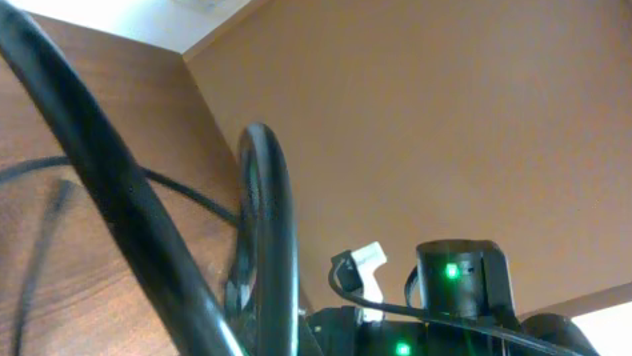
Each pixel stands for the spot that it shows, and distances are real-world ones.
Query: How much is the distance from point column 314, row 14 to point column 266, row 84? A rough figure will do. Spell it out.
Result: Eighteen centimetres
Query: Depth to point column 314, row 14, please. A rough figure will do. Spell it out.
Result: Ninety-one centimetres
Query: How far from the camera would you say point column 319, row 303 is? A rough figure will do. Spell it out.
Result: Ninety-eight centimetres
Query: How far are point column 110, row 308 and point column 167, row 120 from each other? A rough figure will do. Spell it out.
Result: Forty-two centimetres
